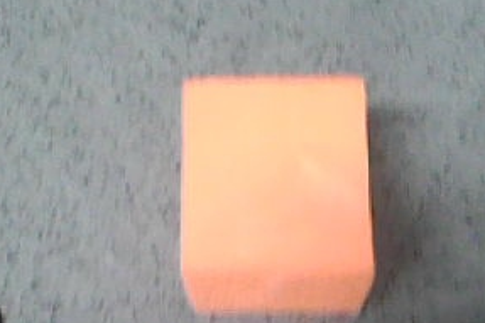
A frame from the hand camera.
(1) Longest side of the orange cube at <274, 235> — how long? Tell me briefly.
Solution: Best guess, 0.083 m.
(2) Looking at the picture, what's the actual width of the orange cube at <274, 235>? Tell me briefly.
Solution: It measures about 0.058 m.
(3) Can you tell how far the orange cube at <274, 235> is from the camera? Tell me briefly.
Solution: Roughly 0.250 m from the viewpoint.
